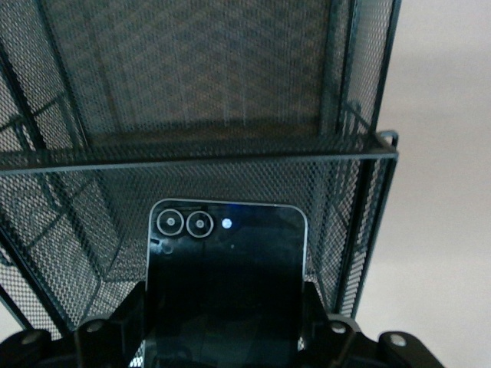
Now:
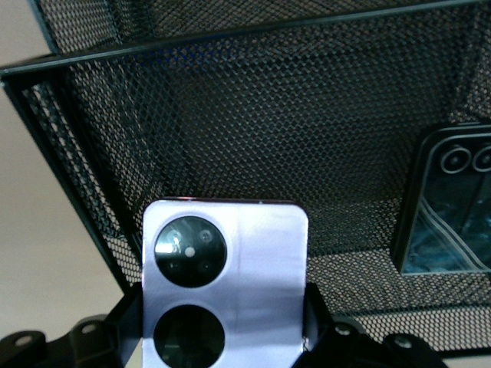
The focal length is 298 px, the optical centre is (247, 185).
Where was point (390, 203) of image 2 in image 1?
hidden
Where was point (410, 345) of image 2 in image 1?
on the gripper
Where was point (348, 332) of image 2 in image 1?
on the gripper
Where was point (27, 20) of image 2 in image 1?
out of view
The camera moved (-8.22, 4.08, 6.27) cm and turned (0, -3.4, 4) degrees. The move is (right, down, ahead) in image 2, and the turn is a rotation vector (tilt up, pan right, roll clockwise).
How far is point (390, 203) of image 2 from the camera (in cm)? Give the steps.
Match in image 1: hidden, so can't triangulate
Depth ≈ 31.0 cm
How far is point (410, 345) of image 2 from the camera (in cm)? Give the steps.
Match in image 1: it moves with the camera, so can't triangulate
Depth ≈ 9.7 cm
